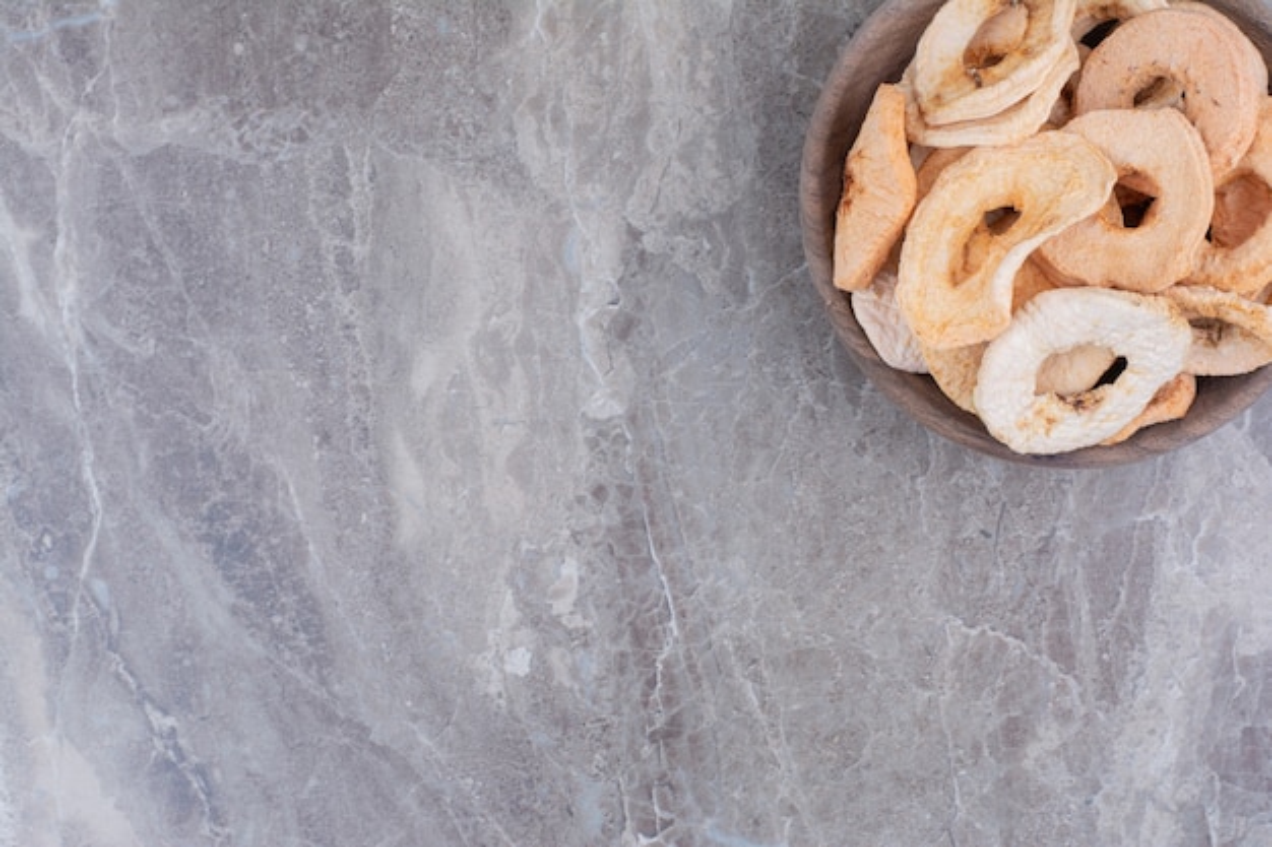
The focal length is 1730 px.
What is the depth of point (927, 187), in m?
0.424
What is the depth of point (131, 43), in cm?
48.3
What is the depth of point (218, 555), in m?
0.499
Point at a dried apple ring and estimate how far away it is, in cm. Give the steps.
Pixel: (992, 232)
Opposite edges: (909, 323), (1079, 137)
Span in pixels = √((1079 - 909)² + (323 - 137)²) = 252 px
Actual span ≈ 6.0 cm
Distance = focal length × actual span / span in pixels = 1730 × 6.0 / 252 = 41.2 cm
